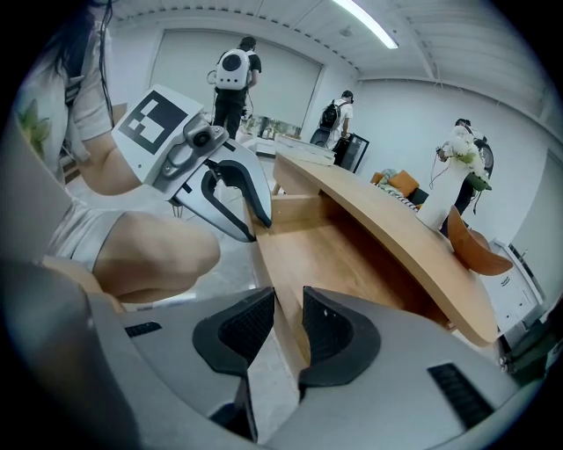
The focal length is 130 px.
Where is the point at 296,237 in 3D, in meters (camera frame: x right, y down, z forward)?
(0.018, 0.028, 0.274)

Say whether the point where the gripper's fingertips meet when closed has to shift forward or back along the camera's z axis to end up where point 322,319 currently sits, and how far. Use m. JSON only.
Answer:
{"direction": "back", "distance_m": 0.033}

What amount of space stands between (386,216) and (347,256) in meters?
0.109

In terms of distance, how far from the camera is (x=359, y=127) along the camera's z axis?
94.87 inches

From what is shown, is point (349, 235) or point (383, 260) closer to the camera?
point (383, 260)

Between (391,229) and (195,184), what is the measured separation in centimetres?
27.0

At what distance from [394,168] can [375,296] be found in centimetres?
278.1

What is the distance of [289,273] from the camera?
0.675 feet

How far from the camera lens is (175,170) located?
0.349 ft

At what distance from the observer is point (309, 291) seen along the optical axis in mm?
98

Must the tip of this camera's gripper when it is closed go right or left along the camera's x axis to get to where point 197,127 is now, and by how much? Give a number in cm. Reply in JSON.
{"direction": "left", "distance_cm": 8.0}

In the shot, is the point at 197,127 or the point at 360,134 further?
the point at 360,134

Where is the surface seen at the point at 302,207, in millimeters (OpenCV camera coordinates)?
(34, -38, 302)

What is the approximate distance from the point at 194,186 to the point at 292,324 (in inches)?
6.44

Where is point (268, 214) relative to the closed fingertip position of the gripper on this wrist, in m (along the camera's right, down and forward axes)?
(-0.015, -0.064, 0.045)

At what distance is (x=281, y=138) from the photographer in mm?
503

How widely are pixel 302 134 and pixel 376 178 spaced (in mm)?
2024

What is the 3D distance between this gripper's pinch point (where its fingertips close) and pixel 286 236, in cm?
16.7

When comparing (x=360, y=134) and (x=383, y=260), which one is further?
(x=360, y=134)

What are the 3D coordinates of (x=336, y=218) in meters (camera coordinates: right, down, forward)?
(0.139, -0.016, 0.363)

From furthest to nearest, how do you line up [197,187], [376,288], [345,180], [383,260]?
[345,180] > [383,260] > [376,288] > [197,187]

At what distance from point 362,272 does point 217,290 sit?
493mm

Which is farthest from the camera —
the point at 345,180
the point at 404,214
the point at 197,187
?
the point at 345,180

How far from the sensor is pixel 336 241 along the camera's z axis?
0.939ft

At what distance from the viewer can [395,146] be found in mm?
1844

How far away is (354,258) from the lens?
247mm

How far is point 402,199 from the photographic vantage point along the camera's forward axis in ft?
4.678
